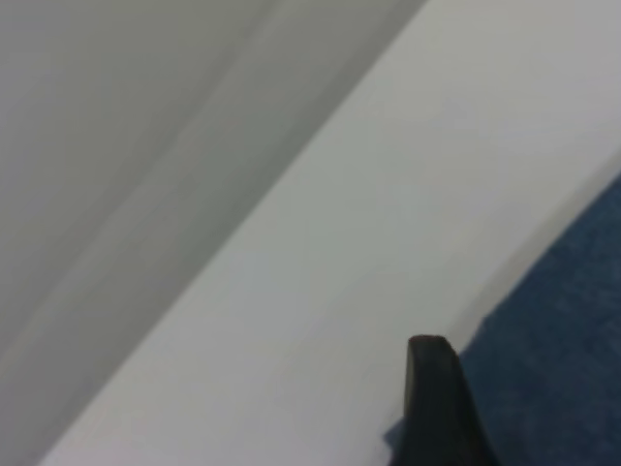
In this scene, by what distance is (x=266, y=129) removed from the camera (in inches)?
15.17

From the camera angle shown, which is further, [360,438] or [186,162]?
[186,162]

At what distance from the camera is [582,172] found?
0.924ft

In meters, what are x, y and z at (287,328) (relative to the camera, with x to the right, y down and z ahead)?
(-0.011, 0.048, 0.316)

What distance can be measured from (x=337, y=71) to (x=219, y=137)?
8.3 centimetres

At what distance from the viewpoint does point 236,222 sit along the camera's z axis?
1.204 ft

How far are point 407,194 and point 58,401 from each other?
23.8 centimetres

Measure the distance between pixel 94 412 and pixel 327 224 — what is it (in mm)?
164

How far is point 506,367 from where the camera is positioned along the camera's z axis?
0.850 ft

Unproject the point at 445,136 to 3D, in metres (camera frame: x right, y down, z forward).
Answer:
(0.069, -0.049, 0.321)

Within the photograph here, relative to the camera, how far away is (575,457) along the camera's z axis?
23.5 centimetres

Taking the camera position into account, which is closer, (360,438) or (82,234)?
(360,438)

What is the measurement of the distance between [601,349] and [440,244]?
0.083 meters

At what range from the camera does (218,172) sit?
0.388m

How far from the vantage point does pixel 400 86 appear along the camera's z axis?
0.348 metres

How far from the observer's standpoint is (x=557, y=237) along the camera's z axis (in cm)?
27.4

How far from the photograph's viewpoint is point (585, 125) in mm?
290

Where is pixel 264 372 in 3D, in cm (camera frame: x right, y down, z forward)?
(-2.3, 6.9, 31.2)

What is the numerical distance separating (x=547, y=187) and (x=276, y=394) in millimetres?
158

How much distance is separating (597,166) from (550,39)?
7.7 cm
